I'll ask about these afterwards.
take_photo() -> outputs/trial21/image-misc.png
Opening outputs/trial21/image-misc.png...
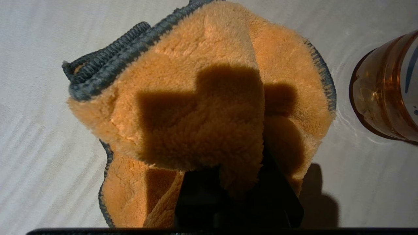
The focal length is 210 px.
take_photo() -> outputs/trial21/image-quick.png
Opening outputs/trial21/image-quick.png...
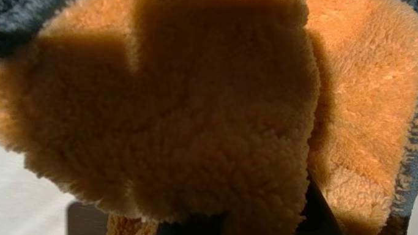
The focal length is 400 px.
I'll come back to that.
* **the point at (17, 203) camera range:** 15.5cm
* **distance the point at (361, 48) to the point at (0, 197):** 14.4cm
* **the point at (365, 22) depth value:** 12.3cm
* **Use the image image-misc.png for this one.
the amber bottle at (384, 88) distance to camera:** 12.0cm
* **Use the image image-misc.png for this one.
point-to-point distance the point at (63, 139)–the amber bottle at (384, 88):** 20.9cm
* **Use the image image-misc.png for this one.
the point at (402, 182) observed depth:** 15.0cm
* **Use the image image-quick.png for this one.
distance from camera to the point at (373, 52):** 12.3cm
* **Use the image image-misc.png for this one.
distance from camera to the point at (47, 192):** 14.9cm
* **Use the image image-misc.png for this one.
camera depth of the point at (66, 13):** 14.9cm
